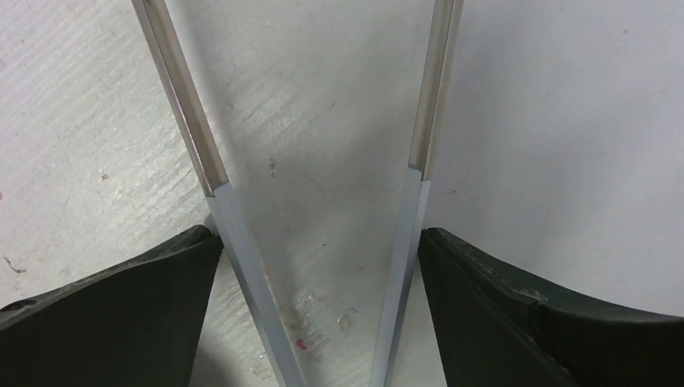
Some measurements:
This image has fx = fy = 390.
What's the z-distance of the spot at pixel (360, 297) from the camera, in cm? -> 15.8 cm
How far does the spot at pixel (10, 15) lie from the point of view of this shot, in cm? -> 12.8 cm
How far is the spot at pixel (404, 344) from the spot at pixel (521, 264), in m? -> 0.057 m
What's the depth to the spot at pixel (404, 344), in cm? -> 16.4 cm
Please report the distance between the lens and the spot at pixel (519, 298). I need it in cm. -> 8.0 cm
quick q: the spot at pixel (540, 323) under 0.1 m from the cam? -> yes
